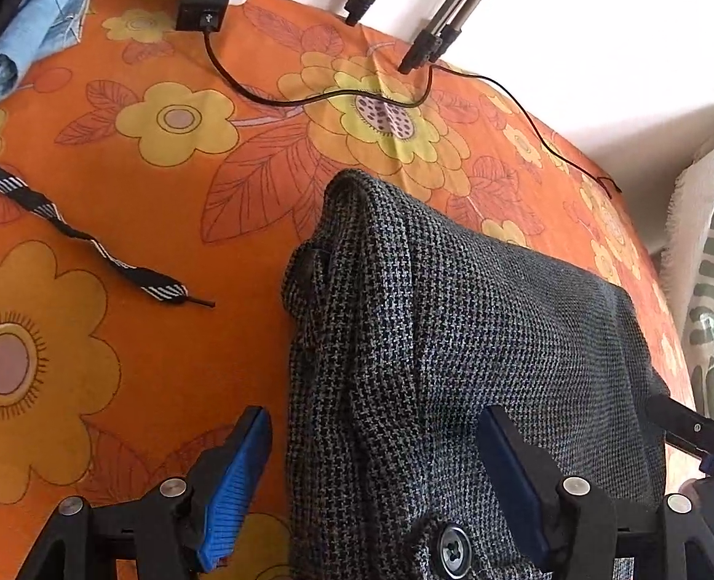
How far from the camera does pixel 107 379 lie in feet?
0.389

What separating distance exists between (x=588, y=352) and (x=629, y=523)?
0.125 m

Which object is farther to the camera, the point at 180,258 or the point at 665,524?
the point at 180,258

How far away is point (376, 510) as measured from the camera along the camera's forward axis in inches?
3.42

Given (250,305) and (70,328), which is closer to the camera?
(70,328)

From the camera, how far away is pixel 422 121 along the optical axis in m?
0.298

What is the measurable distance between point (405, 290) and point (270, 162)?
0.427 feet

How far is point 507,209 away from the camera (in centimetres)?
30.0

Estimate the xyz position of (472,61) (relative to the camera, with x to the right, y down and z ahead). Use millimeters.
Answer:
(144, -299, 409)

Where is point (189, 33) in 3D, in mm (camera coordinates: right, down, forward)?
(-131, -200, 222)

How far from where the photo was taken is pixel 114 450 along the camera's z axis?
0.356ft

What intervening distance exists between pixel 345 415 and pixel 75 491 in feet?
0.350

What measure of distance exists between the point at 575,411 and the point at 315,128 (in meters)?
0.220

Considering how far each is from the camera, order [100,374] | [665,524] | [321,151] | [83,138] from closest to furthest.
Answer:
[665,524] < [100,374] < [83,138] < [321,151]

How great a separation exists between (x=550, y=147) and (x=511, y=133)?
0.096 m

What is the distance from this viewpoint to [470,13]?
32.2cm

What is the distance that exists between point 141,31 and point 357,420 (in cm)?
30.7

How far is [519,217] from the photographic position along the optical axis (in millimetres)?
306

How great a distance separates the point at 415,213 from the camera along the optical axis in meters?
0.126

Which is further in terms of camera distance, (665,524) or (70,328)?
(70,328)

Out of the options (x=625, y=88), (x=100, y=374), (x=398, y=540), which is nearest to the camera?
(x=398, y=540)

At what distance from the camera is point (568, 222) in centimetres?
36.5

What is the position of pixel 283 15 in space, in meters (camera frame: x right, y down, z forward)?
(-0.073, -0.265, 0.289)
